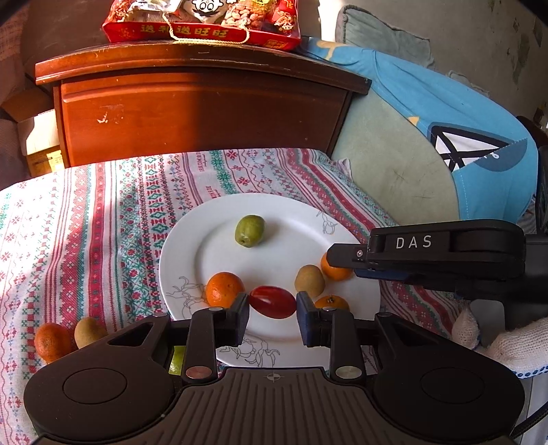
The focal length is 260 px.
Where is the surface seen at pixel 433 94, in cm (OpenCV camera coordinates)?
(21.1, -19.0, 25.4)

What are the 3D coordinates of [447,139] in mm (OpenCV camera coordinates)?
(218, -124, 253)

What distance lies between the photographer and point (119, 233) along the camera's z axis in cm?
22.0

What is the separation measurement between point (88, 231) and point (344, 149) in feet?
1.37

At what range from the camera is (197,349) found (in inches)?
2.75

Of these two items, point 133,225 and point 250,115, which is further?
point 250,115

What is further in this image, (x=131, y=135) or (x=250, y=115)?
(x=250, y=115)

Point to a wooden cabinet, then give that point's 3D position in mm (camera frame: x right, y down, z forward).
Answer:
[198,113], at (-103, -167, 307)

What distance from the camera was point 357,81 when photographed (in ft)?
1.11

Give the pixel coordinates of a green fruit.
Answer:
(249,231)

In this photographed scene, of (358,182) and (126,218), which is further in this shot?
(358,182)

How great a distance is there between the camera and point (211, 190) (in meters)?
0.30

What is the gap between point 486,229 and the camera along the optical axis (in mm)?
93

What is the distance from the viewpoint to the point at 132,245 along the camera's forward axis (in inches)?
8.36

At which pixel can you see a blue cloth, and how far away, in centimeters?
(445,113), 24.6 centimeters

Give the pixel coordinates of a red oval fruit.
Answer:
[273,301]

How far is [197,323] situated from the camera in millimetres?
86

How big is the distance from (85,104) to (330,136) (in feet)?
1.29

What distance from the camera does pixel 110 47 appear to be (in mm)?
181

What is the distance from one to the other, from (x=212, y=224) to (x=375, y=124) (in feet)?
0.98

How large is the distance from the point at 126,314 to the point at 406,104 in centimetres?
41.3

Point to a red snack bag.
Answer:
[202, 20]

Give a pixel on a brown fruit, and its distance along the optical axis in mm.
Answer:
(88, 331), 132 mm
